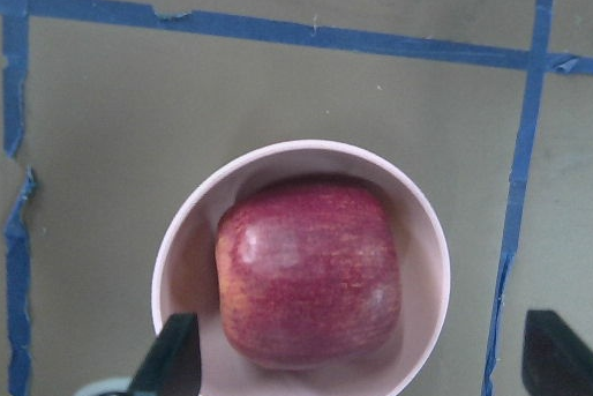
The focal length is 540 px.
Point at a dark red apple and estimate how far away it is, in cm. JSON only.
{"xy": [307, 264], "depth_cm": 19.9}
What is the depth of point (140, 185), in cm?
24.5
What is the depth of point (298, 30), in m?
0.249
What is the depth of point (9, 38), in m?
0.223
